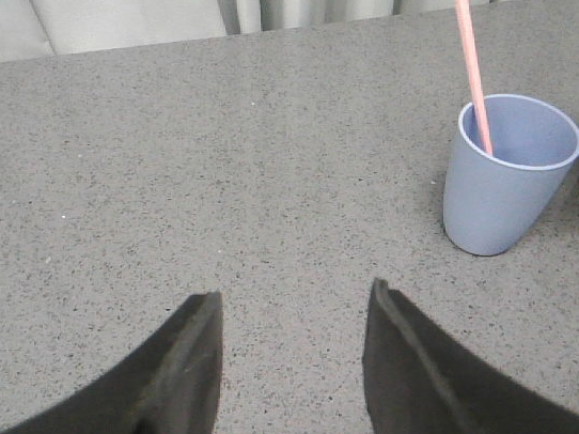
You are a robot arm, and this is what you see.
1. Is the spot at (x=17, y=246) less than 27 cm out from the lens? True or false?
false
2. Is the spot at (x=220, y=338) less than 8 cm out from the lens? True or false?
false
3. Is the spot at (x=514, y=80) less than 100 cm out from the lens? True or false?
true
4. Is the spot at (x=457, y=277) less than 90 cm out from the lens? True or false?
true
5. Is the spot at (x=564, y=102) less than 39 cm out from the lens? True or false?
false
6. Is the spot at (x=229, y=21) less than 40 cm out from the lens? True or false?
false
